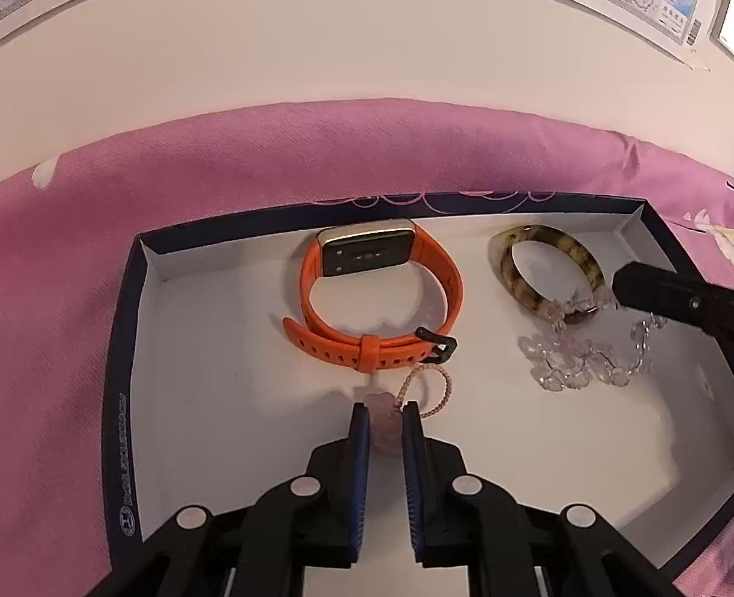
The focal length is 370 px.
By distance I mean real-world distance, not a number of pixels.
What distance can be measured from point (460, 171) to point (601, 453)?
183 mm

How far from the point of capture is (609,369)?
0.488 feet

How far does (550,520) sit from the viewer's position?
65 mm

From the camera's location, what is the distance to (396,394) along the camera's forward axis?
134mm

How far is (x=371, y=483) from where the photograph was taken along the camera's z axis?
115mm

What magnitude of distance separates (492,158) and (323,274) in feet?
0.475

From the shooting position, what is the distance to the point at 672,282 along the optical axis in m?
0.112

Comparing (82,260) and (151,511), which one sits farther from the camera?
(82,260)

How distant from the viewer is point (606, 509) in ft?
0.360

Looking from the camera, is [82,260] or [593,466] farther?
[82,260]

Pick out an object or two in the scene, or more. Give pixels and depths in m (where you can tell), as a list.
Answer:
- tortoiseshell bangle (548, 263)
- clear crystal bead bracelet (585, 360)
- orange watch (379, 300): 0.159 m
- pink bedcover (17, 354)

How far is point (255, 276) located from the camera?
6.26 inches

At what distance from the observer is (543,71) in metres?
0.200

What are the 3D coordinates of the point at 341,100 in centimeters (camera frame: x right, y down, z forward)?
(-1.6, -11.7, 19.7)

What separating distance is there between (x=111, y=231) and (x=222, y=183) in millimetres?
78

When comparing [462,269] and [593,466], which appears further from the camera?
[462,269]

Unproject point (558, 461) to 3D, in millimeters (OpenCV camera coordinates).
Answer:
(75, 64, 122)

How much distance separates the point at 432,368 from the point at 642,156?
288mm
